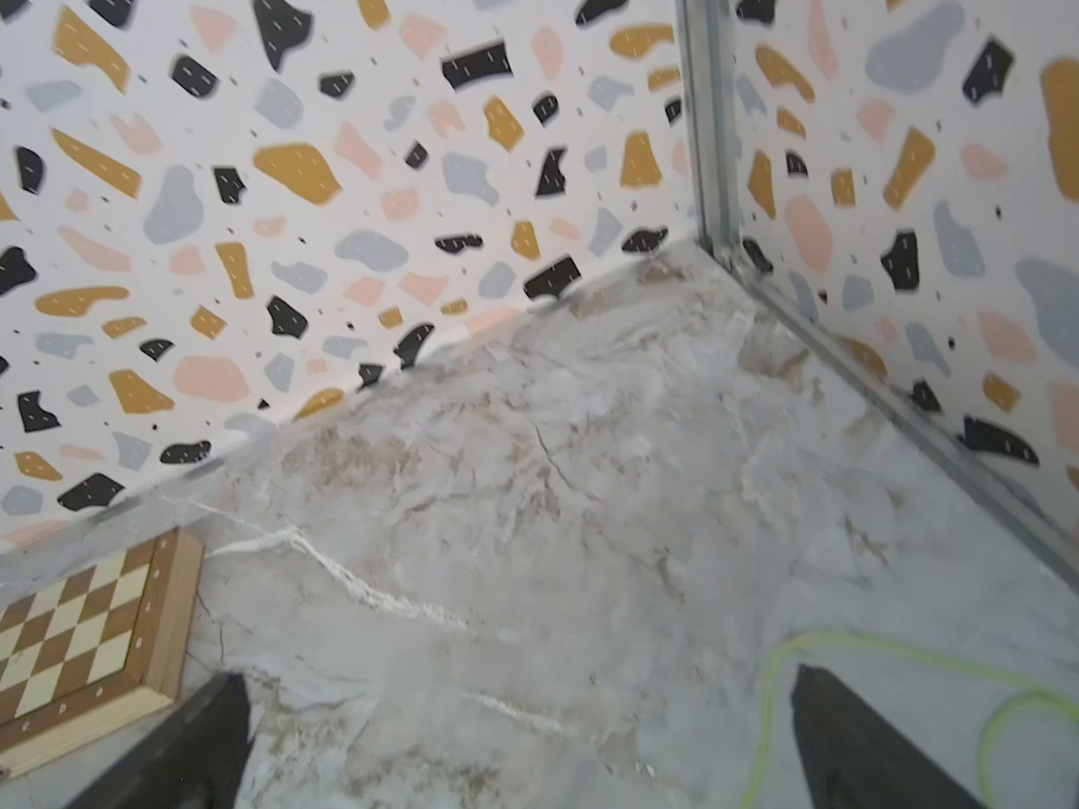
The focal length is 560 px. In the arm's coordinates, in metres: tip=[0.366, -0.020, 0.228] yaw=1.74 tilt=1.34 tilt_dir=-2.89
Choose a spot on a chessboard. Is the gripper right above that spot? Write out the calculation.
Chessboard: at (62, 667)
Where the gripper would land: below the picture
Gap right in the picture ≈ -0.384 m
Gap up in the picture ≈ 0.127 m
Picture right, in the arm's axes = (cos(yaw), sin(yaw)) = (cos(1.74), sin(1.74)) = (-0.168, 0.986)
Picture up, in the arm's axes = (-sin(yaw), cos(yaw)) = (-0.986, -0.168)
Move = gap right × picture right + gap up × picture up = -0.384 × (-0.168, 0.986) + 0.127 × (-0.986, -0.168) = (-0.061, -0.400) m
Target = tip + move = (0.366, -0.020) + (-0.061, -0.400) = (0.305, -0.420) m
Distance to move = √((-0.061)² + (-0.400)²) = 0.405 m
Lined up (within 0.02 m)? 0.405 ≥ 0.02, so no
